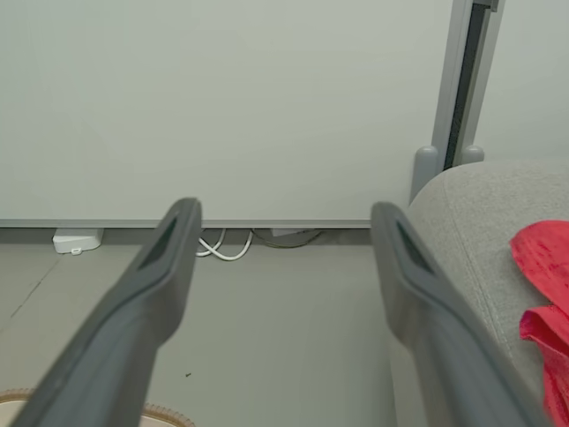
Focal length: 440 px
**how far apart the surface at (x=217, y=185) and the surface at (x=23, y=128)
Report lengths in centimeters.**
36.3

**how far apart the surface at (x=106, y=194) and the surface at (x=48, y=288)
Report lengths in centimeters.**
20.6

**how far apart the surface at (x=449, y=82) and the surface at (x=443, y=325)
Report lengths in centimeters.**
69.8

**camera to the surface at (x=217, y=185) distance pls
Report lengths in centimeters.**
81.7

**Can you tell how far the surface at (x=106, y=194) is from the camera? Report lengths in centimeters.**
84.2

**What is the distance between the camera and the surface at (x=354, y=275)? Report lengths in centimeters.**
83.3

**Guess how far the surface at (x=449, y=82) is from the lens. Report lengths in centimeters.**
68.3

**i need the depth for the surface at (x=23, y=128)
Report lengths in centimeters.**
77.0

